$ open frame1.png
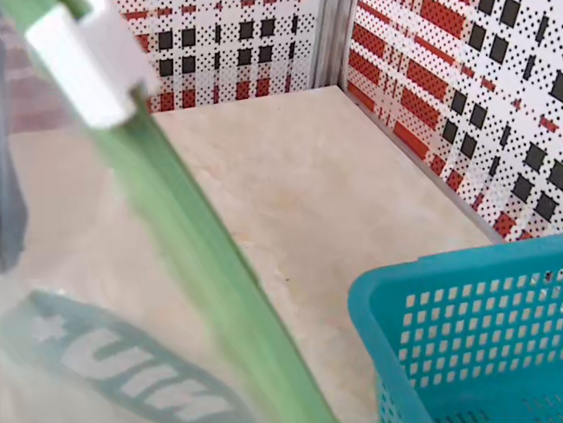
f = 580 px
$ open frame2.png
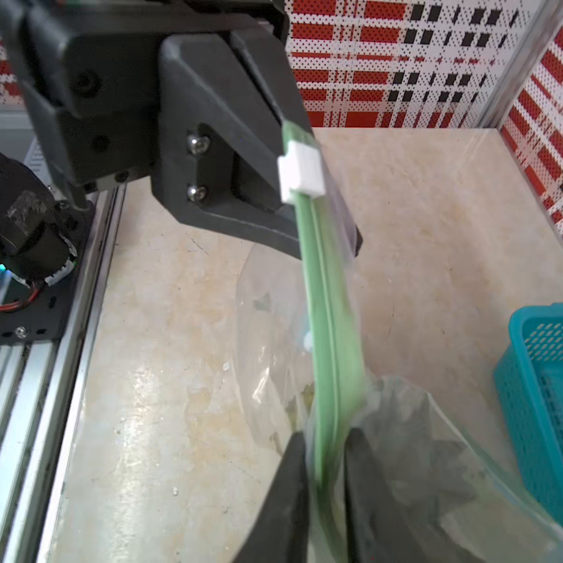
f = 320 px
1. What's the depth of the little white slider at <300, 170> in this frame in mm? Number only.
91
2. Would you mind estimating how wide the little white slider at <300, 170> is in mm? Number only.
13
